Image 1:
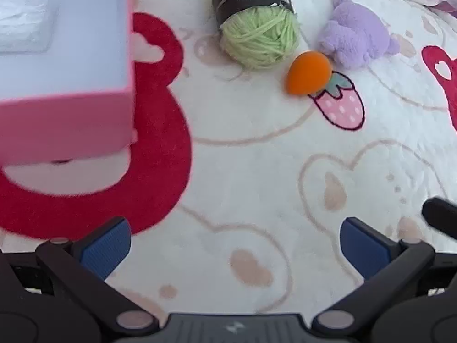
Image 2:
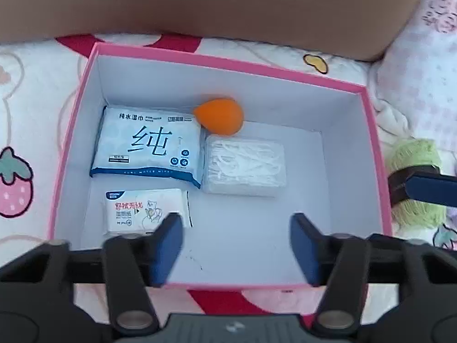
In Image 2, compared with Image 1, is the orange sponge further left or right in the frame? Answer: Left
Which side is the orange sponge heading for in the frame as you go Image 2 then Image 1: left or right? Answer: Right
